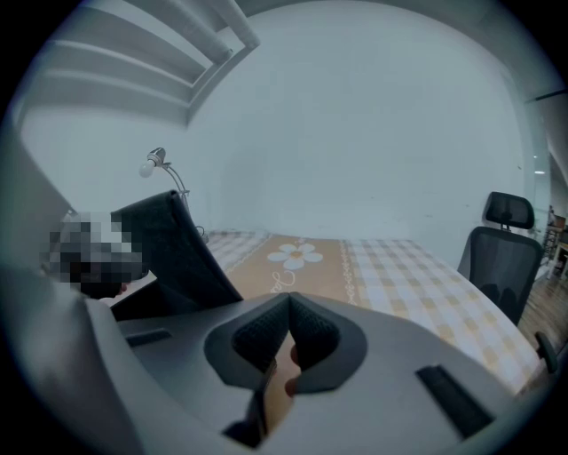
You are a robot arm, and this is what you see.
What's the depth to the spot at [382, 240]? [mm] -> 494
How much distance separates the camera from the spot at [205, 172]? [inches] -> 26
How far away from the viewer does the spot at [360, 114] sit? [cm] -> 40
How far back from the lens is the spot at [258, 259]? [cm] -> 41
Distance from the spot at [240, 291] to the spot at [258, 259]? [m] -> 0.15
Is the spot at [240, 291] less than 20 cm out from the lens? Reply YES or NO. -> NO
